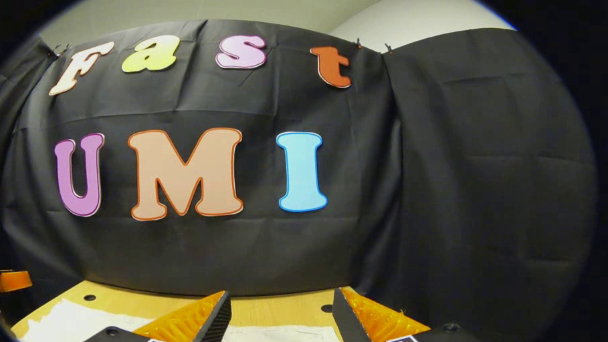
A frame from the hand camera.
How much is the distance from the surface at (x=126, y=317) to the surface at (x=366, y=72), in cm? 138.4 centimeters
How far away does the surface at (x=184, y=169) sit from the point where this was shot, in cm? 51.4 centimeters
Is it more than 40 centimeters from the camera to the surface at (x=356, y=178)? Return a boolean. true
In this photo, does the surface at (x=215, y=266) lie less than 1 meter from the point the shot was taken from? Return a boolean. true
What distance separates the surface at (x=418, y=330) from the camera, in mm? 68 millimeters
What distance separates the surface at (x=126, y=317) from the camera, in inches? 10.8 inches
